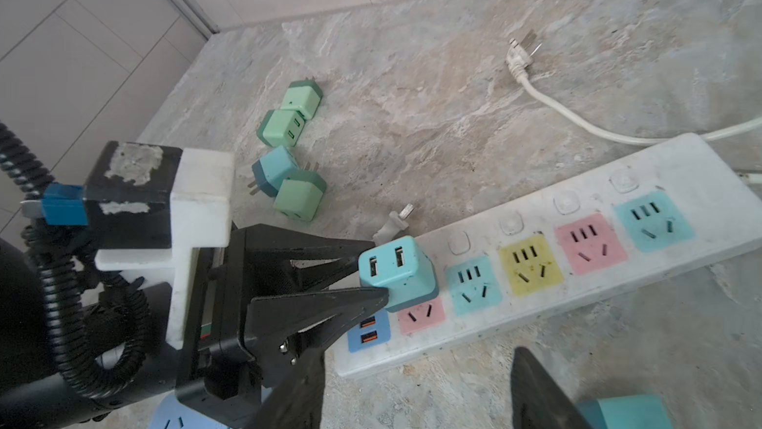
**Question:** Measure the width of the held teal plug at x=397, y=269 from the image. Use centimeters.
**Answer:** 4.1

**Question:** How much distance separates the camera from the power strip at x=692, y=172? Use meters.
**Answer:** 0.229

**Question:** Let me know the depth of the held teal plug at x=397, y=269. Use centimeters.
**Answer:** 20.5

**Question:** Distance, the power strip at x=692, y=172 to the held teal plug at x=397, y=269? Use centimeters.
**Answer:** 21.5

